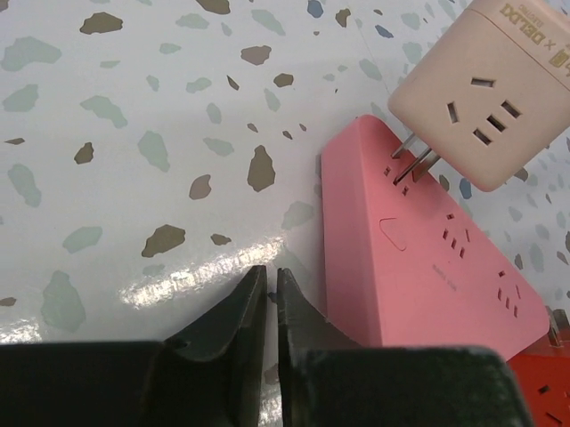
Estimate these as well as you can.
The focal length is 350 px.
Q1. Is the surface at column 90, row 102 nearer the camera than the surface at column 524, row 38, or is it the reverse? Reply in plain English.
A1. Checking the surface at column 90, row 102 against the surface at column 524, row 38, the one with less depth is the surface at column 524, row 38.

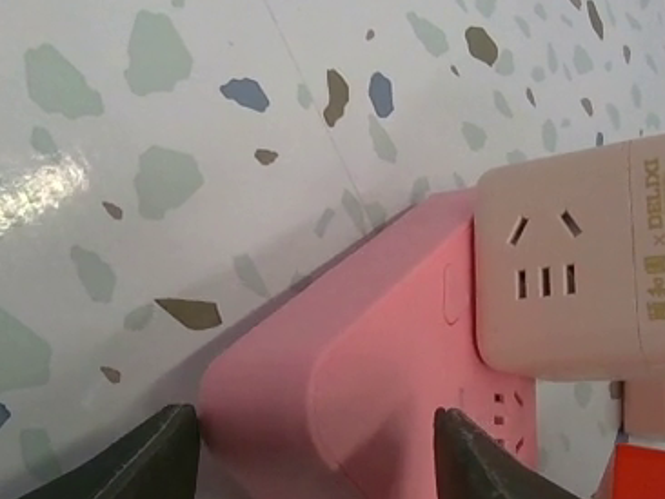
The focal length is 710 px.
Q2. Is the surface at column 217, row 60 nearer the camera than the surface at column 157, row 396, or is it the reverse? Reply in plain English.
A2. Checking the surface at column 217, row 60 against the surface at column 157, row 396, the one with less depth is the surface at column 157, row 396.

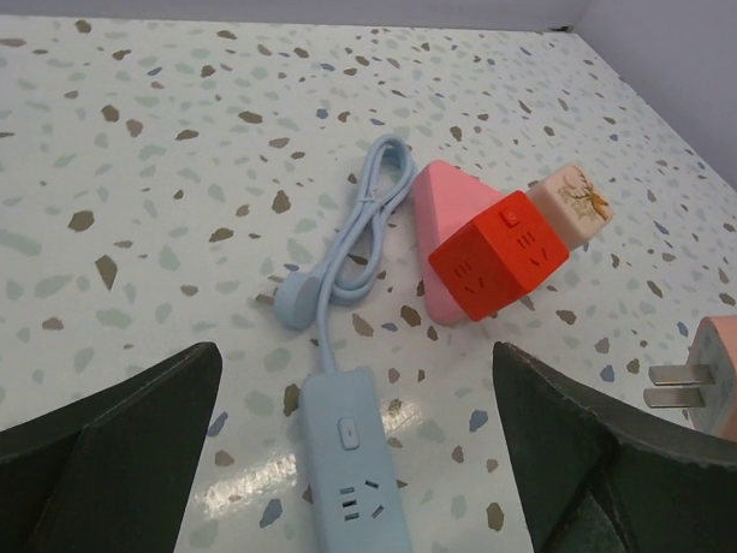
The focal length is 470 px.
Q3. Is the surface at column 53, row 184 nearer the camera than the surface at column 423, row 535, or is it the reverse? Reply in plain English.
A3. Checking the surface at column 53, row 184 against the surface at column 423, row 535, the one with less depth is the surface at column 423, row 535.

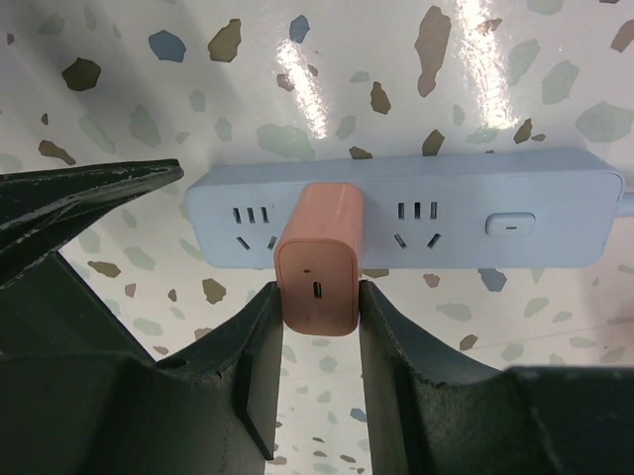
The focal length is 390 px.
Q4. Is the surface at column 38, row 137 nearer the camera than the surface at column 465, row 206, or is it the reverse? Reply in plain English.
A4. Checking the surface at column 38, row 137 against the surface at column 465, row 206, the one with less depth is the surface at column 465, row 206.

